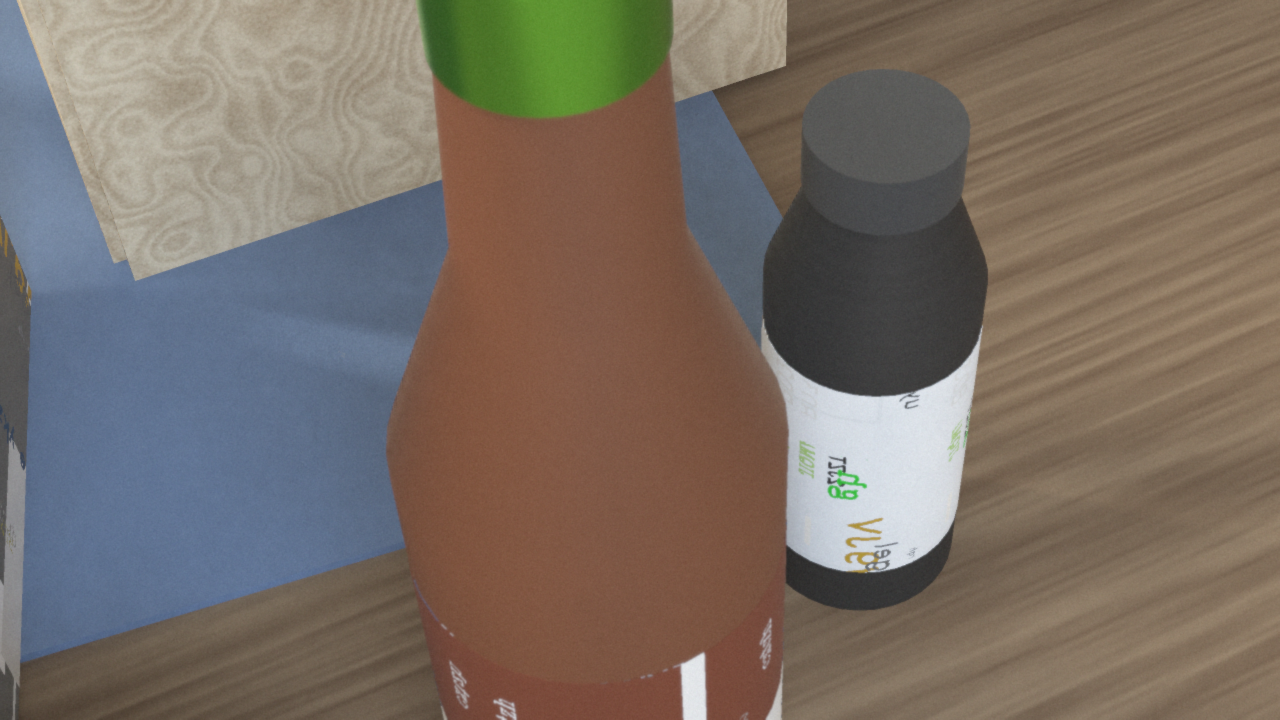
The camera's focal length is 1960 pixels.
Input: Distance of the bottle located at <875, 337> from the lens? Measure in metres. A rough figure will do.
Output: Roughly 0.36 meters
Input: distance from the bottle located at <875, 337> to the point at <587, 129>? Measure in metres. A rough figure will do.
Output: Roughly 0.15 meters
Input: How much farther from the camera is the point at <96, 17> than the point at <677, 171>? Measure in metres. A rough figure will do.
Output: Roughly 0.20 meters
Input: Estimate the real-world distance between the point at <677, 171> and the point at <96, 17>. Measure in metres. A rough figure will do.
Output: Roughly 0.24 meters
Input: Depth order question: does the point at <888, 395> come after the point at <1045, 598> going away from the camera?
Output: No
